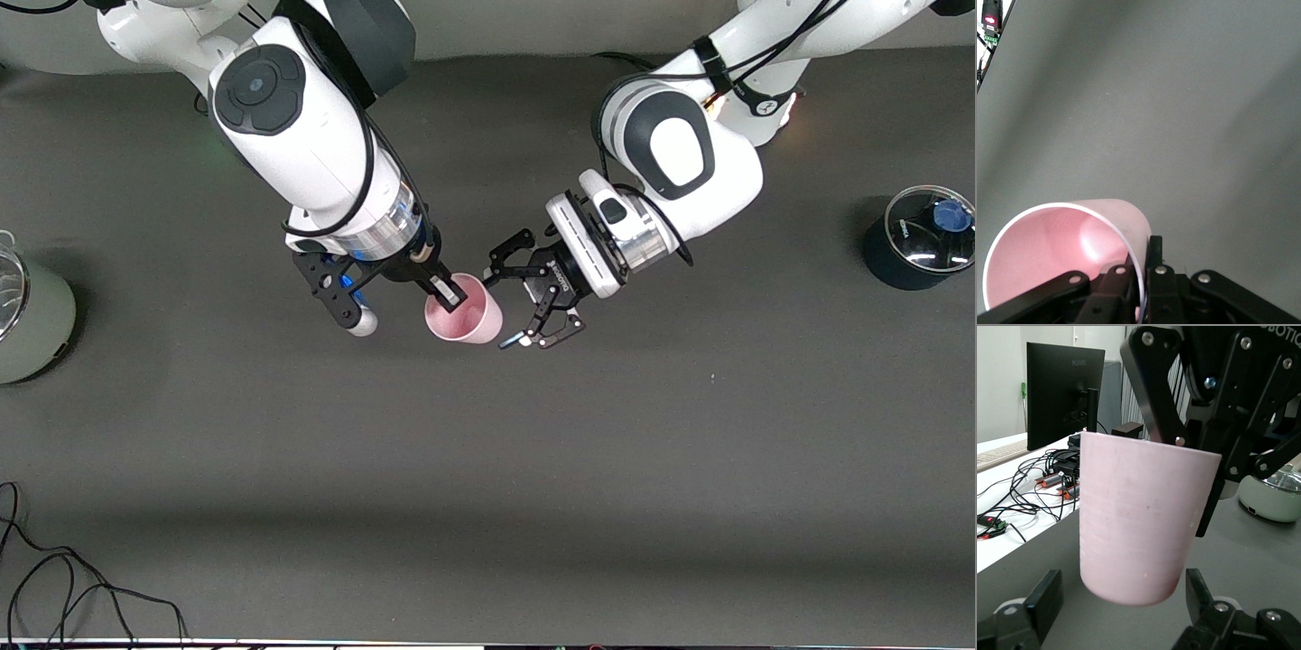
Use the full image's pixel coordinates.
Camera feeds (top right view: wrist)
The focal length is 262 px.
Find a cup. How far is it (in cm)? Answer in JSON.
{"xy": [1056, 250], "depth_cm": 19.3}
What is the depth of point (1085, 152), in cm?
57.2
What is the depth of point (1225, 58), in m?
0.46
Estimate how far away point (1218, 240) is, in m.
0.58
